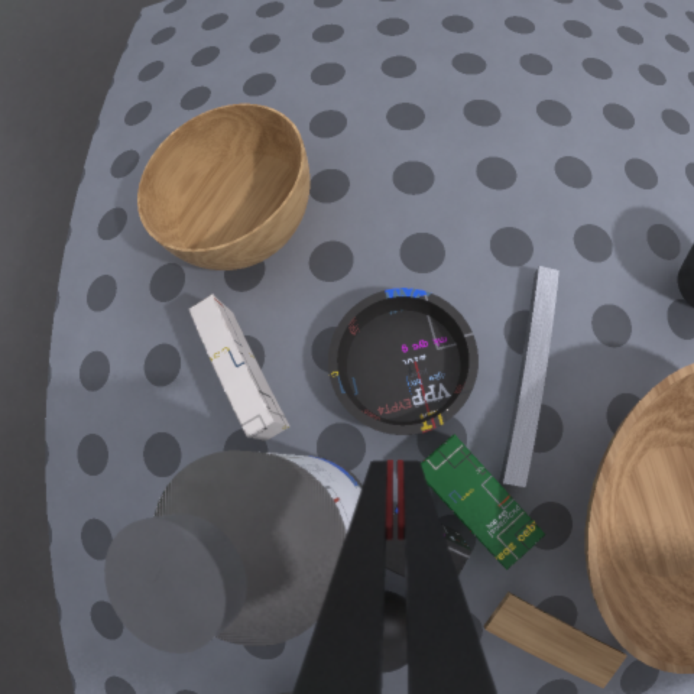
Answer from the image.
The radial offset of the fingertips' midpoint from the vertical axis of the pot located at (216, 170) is 186 millimeters.
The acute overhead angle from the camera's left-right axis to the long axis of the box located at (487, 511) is 50°.
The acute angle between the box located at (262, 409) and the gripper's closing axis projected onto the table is 59°.
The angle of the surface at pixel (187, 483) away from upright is 30°.
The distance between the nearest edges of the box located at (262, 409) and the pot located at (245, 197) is 19 millimeters.
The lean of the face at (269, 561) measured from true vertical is 30°.
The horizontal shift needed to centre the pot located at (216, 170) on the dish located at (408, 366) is 146 millimeters.
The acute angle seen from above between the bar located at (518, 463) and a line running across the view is 76°.
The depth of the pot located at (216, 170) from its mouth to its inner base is 42 millimeters.
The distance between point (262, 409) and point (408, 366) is 79 millimeters.
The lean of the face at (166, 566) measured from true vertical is 90°.
